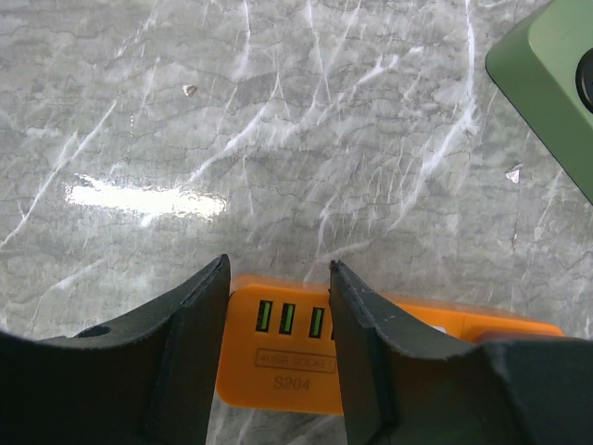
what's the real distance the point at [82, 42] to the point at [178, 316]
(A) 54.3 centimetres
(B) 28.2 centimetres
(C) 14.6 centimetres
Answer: C
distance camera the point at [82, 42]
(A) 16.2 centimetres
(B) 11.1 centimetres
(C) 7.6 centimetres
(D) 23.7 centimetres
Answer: A
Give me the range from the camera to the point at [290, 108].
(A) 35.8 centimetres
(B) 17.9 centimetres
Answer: B
